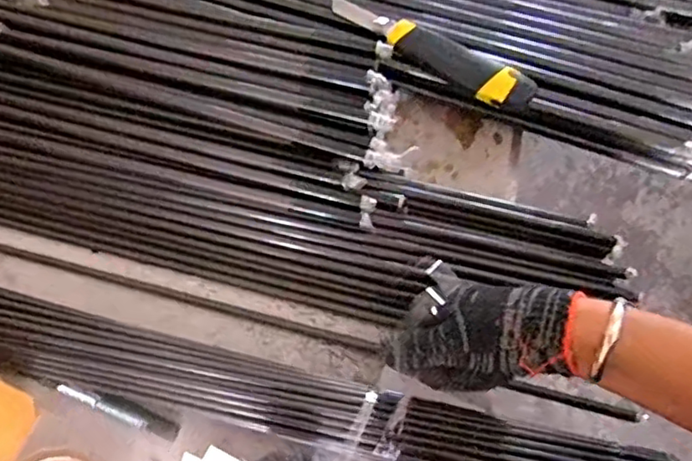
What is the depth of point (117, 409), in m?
0.463
